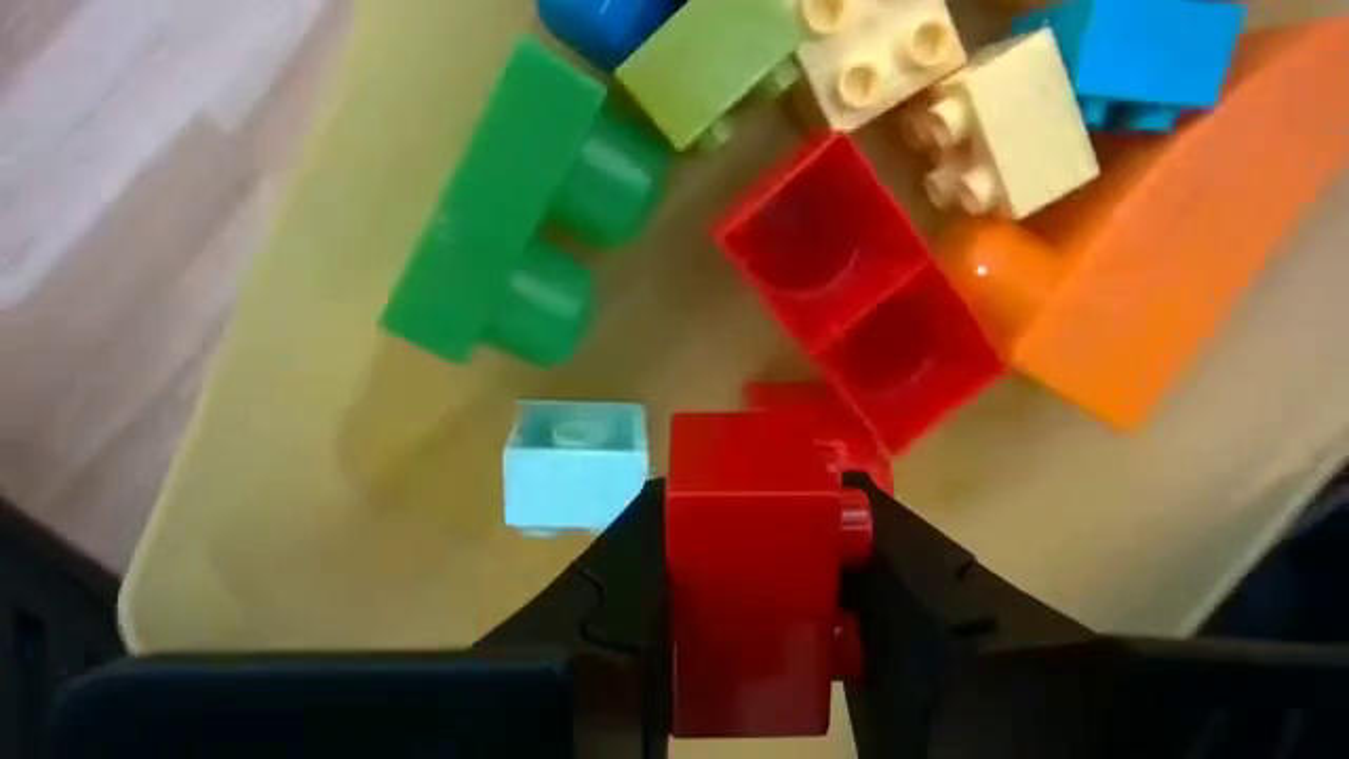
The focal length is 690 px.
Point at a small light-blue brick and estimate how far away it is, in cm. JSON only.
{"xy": [574, 458], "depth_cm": 15.5}
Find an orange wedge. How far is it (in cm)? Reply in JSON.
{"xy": [1181, 275], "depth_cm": 15.1}
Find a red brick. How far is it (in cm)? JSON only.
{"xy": [751, 568], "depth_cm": 7.9}
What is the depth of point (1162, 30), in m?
0.134
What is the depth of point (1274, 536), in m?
0.221
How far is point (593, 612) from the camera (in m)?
0.065
